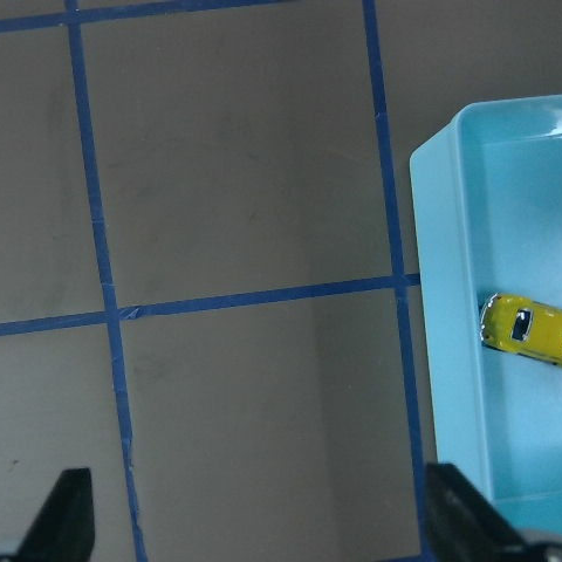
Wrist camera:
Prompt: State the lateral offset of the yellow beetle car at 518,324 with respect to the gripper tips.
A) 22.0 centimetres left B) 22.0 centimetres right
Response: B) 22.0 centimetres right

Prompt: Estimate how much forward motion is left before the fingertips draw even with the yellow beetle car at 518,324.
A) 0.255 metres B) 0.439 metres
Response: A) 0.255 metres

